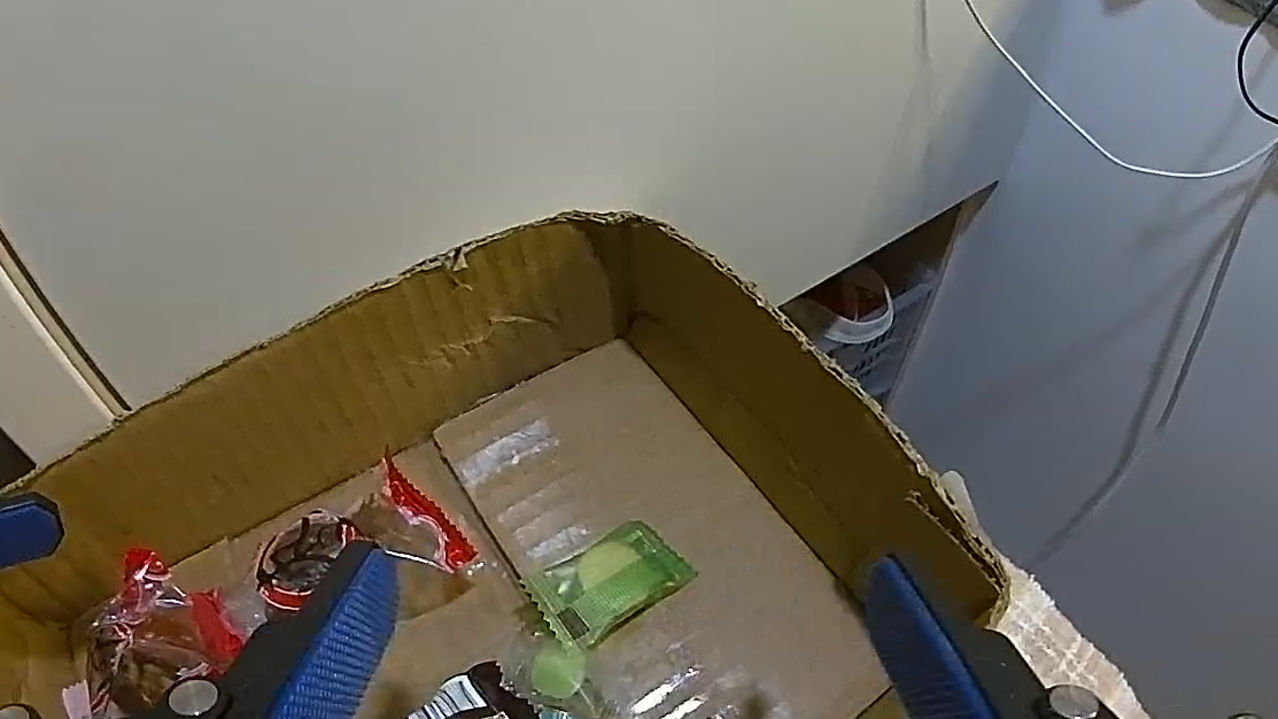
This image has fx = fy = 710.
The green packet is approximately 2.2cm in width.
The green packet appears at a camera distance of 18.7cm.
